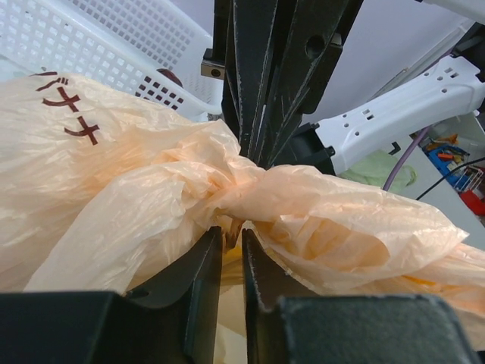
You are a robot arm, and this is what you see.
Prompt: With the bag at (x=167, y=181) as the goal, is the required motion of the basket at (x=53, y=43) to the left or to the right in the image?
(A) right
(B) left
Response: A

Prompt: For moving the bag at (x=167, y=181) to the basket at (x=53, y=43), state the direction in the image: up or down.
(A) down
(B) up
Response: B

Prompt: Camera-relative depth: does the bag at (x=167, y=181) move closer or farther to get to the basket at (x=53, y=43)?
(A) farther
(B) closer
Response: A

